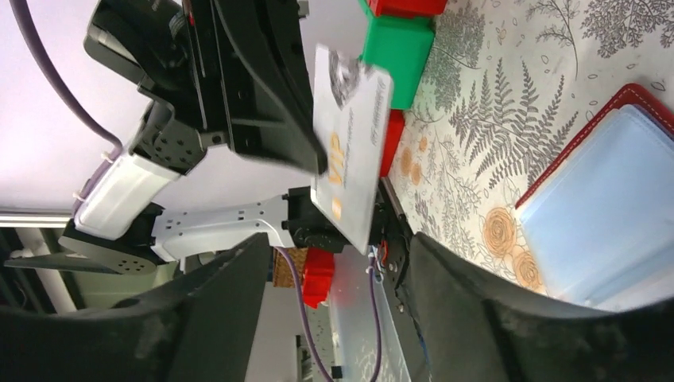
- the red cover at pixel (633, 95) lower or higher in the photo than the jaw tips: higher
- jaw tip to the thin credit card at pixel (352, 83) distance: 0.06 m
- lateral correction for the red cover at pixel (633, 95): 0.15 m right
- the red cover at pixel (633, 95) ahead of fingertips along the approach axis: 0.07 m
